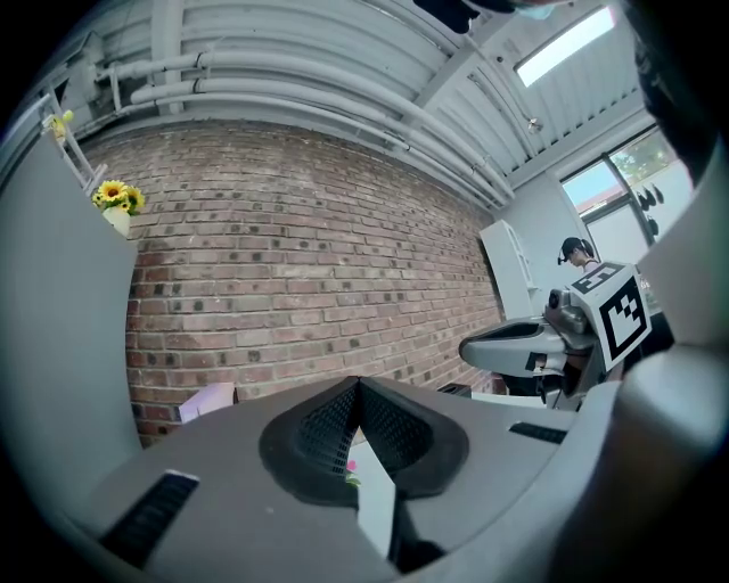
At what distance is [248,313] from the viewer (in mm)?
515

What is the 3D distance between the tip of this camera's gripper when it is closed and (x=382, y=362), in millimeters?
635

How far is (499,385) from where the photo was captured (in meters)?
1.051

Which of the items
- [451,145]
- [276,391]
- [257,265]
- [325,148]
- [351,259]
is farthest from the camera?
[451,145]

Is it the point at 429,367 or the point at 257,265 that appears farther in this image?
the point at 429,367

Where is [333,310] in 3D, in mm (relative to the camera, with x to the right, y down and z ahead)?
(-112, 77, 658)

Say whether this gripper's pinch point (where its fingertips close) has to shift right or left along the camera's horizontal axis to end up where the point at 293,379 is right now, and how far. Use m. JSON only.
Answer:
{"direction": "left", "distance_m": 0.240}

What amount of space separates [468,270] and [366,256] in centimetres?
95.0

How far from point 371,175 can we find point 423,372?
4.013 feet

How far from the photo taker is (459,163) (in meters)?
1.298

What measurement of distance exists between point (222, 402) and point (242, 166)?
3.142 ft

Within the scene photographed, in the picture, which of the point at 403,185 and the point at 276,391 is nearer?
the point at 276,391

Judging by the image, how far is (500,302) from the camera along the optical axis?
1.427 m

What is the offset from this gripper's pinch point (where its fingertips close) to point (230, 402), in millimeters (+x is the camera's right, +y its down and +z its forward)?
(-332, 224, 208)

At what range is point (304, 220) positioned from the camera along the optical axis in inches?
27.81

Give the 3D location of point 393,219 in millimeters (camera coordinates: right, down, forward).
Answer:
(189, -429, 980)

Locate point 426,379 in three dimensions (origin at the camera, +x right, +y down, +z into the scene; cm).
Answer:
(31.9, 44.3, 76.7)

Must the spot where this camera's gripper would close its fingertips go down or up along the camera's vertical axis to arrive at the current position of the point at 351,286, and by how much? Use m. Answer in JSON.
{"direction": "up", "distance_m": 0.071}

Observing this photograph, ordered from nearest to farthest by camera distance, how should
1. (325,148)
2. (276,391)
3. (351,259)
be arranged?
(276,391) < (351,259) < (325,148)

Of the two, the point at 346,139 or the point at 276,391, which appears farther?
the point at 346,139

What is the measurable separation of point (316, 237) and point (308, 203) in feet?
0.630

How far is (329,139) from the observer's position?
97.2 centimetres

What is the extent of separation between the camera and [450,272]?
110.5 centimetres

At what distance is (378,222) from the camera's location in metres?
0.910

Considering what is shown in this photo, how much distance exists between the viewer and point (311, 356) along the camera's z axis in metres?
0.573

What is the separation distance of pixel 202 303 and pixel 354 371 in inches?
23.48

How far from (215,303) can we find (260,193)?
50.9cm
